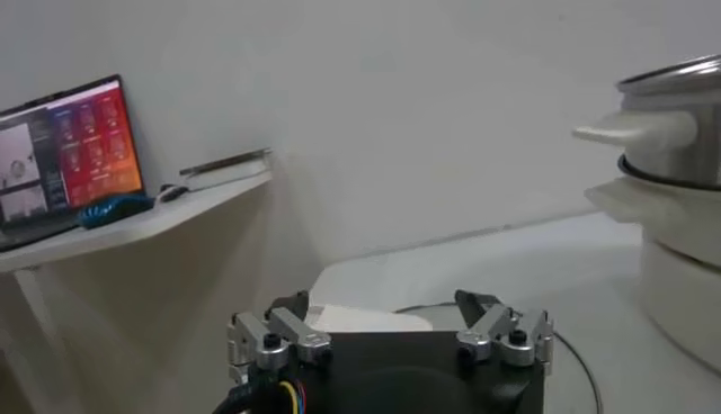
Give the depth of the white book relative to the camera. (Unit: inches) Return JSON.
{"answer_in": 26}

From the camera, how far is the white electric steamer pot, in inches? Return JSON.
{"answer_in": 9}

